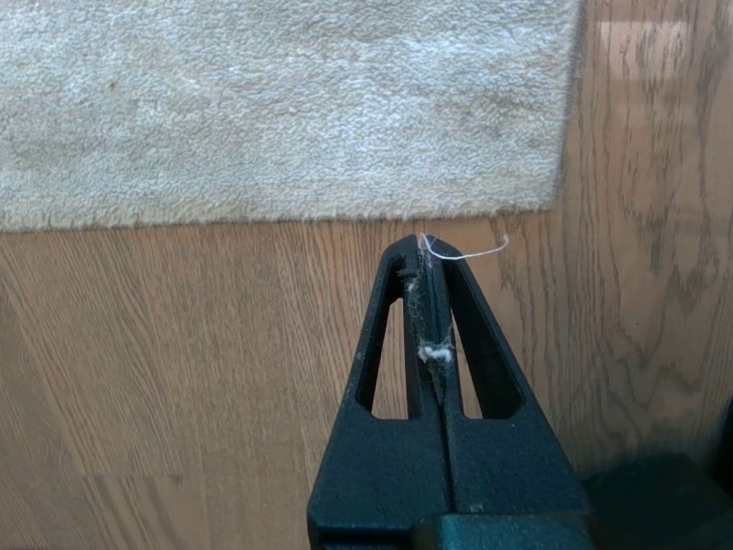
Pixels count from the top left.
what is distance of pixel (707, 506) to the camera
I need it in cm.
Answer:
44.3 centimetres.
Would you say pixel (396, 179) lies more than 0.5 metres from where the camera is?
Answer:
No.
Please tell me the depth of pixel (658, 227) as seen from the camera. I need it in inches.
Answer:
17.1 inches.
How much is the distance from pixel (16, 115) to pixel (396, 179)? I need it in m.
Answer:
0.300 metres.
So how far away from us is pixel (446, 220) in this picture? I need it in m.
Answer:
0.447 metres.
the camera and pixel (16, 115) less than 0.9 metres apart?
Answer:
Yes.
